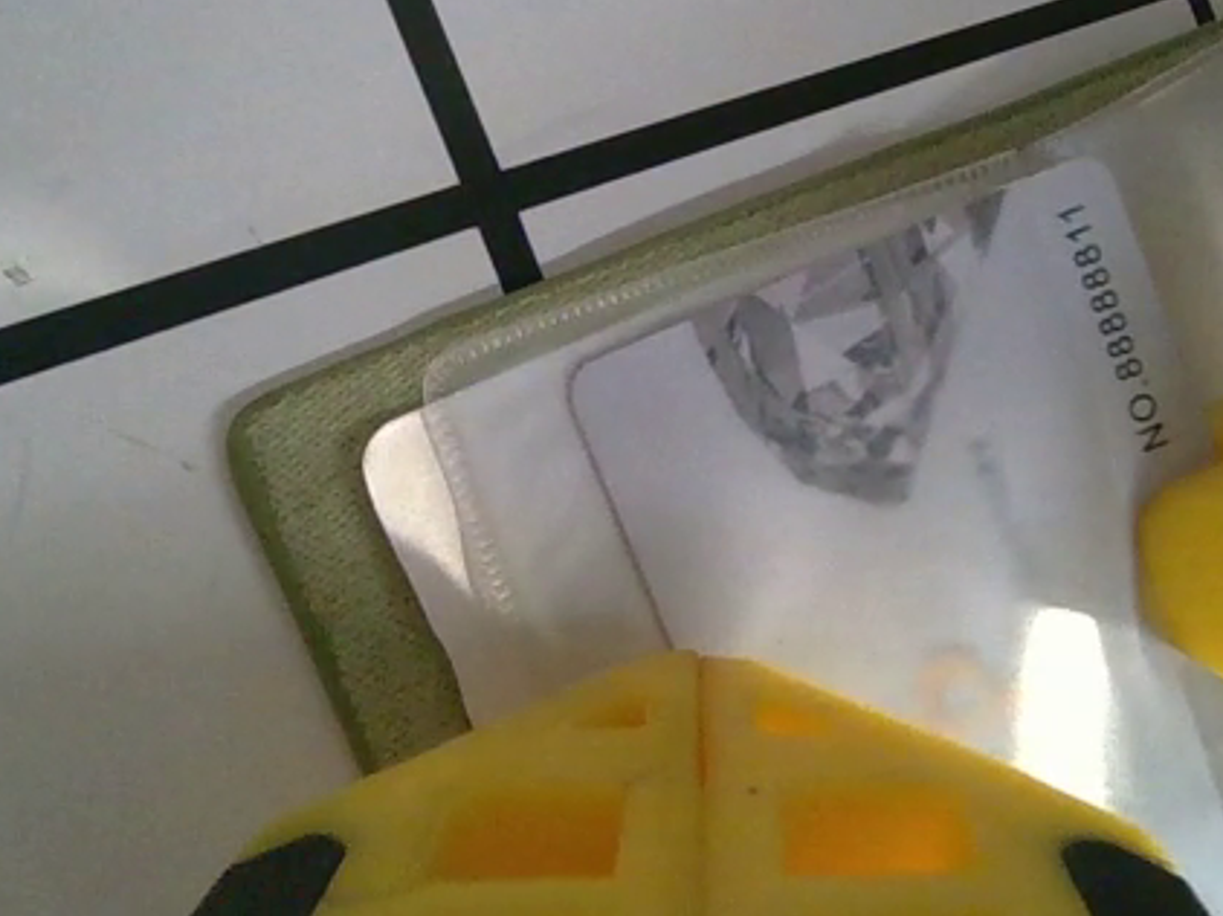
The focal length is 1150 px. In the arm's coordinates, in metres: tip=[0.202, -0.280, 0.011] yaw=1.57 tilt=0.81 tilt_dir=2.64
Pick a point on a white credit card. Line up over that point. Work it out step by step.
White credit card: pixel (905, 439)
Spot straight below the gripper: (660, 713)
Gap right in the picture: about 0.018 m
Gap up in the picture: about 0.023 m
Picture right, in the arm's axes = (cos(yaw), sin(yaw)) = (cos(1.57), sin(1.57)) = (0.001, 1.000)
Picture up, in the arm's axes = (-sin(yaw), cos(yaw)) = (-1.000, 0.001)
Move = gap right * picture right + gap up * picture up = 0.018 * (0.001, 1.000) + 0.023 * (-1.000, 0.001) = (-0.023, 0.018) m
Target = tip + move = (0.202, -0.280) + (-0.023, 0.018) = (0.179, -0.262) m
Distance to move = sqrt((-0.023)^2 + 0.018^2) = 0.029 m
Lined up before the move (within 0.02 m)? 0.029 >= 0.02, so no
